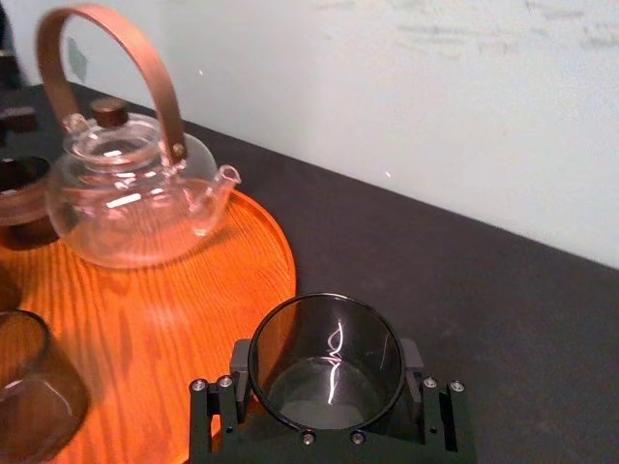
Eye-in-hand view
Prompt: Could you estimate how far the spot at x=488, y=444 is from the camera? Tell me briefly.
Response: Along the camera's viewing axis, the spot at x=488, y=444 is 21.5 cm out.

Prompt: How far is the spot at x=576, y=179 from me, looking through this camera? Tell me briefly.
Response: The z-distance from the camera to the spot at x=576, y=179 is 32.8 cm.

Prompt: From this vantage point, how far off is the spot at x=480, y=143? Tell me briefly.
Response: The camera is separated from the spot at x=480, y=143 by 36.0 cm.

Prompt: What's the 3D distance the spot at x=480, y=143 to the spot at x=603, y=212? Tell me briefly.
Response: The spot at x=480, y=143 and the spot at x=603, y=212 are 12.0 cm apart.

Prompt: So how far away from us is the spot at x=603, y=212 in this picture? Tell me briefly.
Response: The spot at x=603, y=212 is at a depth of 33.0 cm.

